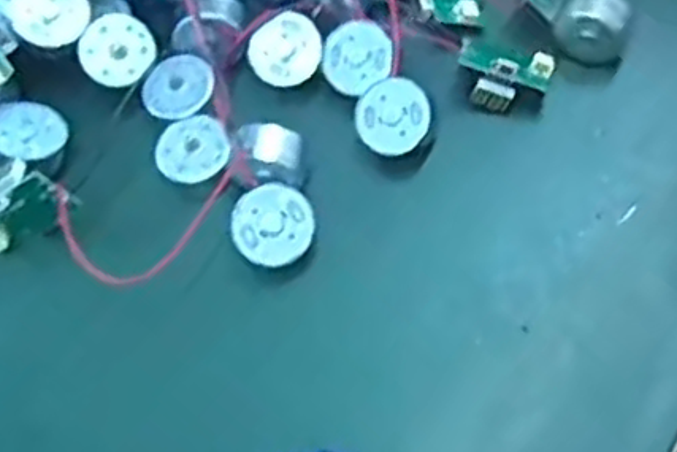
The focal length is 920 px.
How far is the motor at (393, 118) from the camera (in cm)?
29.5
